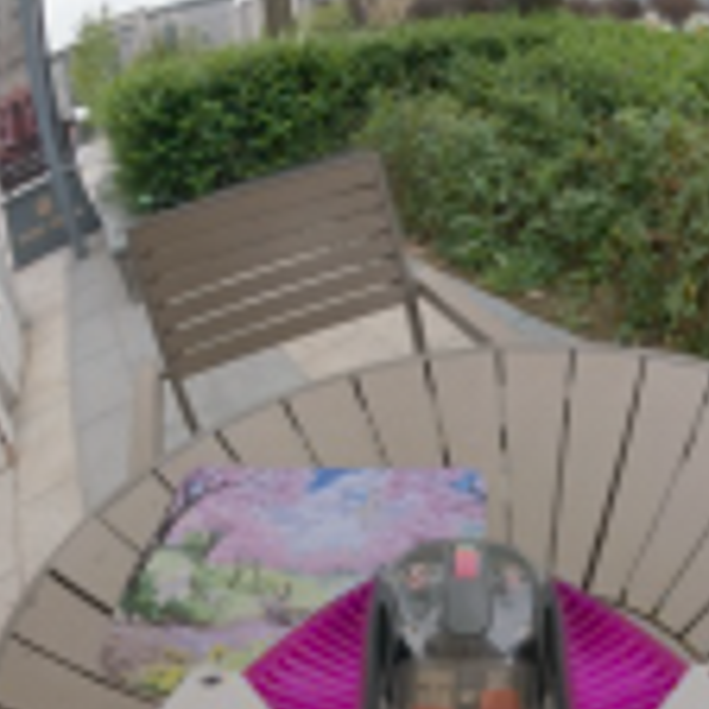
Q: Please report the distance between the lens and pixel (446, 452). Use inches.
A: around 17.8 inches
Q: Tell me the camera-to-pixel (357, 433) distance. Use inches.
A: around 19.7 inches
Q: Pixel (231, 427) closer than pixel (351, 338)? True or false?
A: true
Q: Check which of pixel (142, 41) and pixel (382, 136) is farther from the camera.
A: pixel (142, 41)
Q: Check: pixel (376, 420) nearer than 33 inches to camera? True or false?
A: true
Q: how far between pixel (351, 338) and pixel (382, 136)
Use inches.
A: around 49.8 inches
